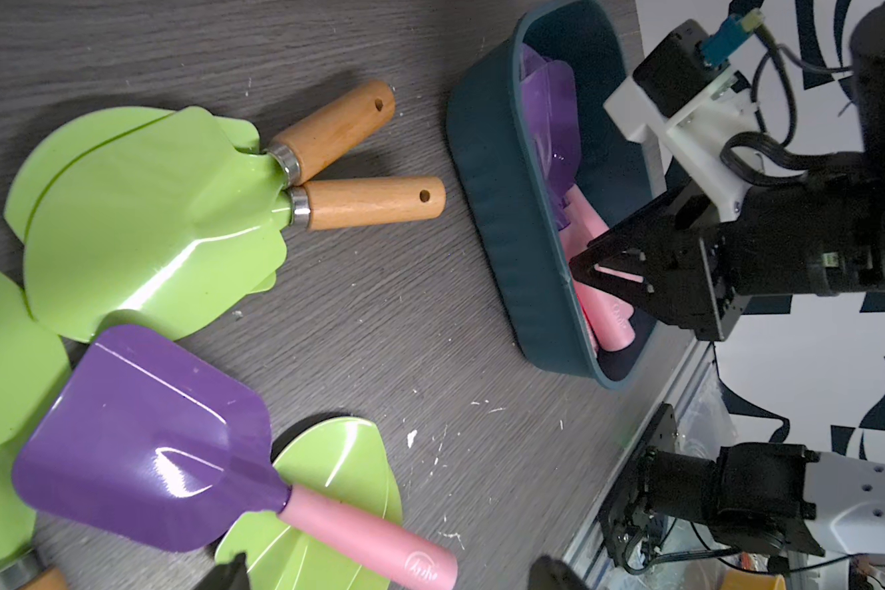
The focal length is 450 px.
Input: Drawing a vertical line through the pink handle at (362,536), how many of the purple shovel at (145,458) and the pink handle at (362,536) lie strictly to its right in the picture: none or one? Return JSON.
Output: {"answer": "none"}
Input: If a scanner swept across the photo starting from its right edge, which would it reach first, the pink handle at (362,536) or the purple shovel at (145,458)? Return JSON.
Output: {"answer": "the pink handle"}
